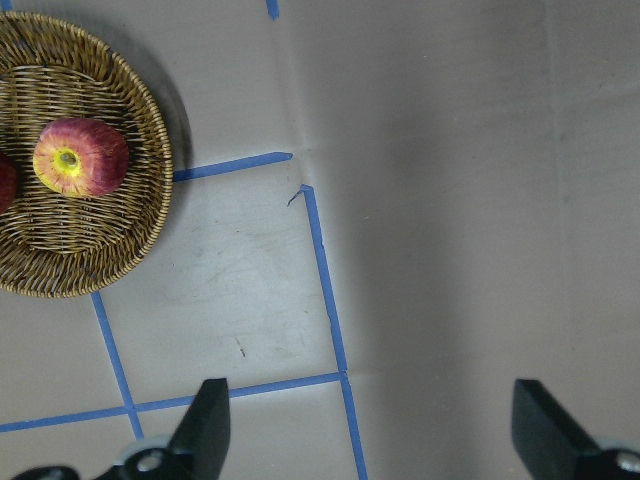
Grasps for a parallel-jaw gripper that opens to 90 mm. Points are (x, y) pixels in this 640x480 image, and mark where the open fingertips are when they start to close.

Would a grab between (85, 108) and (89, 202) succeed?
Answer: Yes

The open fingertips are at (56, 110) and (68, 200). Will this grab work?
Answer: Yes

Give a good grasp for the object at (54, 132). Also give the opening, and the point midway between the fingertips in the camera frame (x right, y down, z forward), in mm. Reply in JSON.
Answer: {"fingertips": [[74, 104], [99, 206]], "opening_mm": 88, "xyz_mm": [-209, -71, 403]}

